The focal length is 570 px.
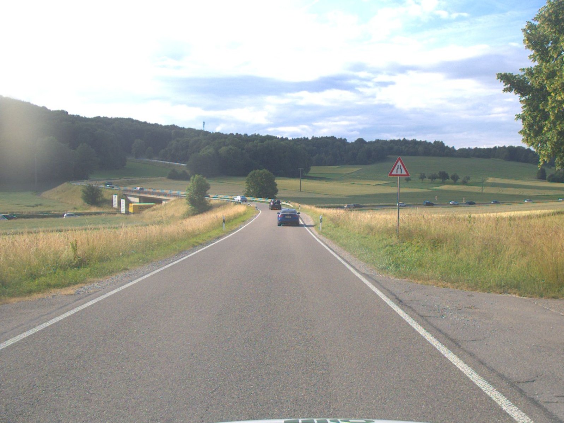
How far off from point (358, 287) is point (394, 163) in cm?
1132

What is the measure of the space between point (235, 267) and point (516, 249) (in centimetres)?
704

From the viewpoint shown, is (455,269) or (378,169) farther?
(378,169)

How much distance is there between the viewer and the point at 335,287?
1127cm

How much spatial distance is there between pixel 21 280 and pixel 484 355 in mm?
9727

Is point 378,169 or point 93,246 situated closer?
point 93,246

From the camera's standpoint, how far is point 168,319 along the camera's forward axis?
8.01 meters

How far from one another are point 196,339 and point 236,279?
569 centimetres

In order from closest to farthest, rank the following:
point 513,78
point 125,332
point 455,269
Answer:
point 125,332
point 455,269
point 513,78

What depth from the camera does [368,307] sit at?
8889 millimetres

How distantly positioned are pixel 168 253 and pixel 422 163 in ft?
32.7

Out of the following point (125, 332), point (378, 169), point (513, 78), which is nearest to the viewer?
point (125, 332)

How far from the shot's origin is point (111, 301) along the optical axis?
31.2ft

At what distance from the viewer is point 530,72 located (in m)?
19.3

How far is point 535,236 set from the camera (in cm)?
1274

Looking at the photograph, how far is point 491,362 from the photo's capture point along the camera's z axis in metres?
5.79

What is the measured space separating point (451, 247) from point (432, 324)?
8524mm

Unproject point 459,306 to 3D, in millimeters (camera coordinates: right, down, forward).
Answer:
(2921, 1484, 9270)

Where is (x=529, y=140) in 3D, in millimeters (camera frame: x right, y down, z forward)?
(8712, -2378, 19727)

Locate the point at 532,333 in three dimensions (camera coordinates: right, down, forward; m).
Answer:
(3.19, 1.49, 7.18)

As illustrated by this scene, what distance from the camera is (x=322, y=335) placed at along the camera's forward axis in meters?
7.00

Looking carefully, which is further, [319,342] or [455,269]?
[455,269]

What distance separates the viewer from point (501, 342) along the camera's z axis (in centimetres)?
672
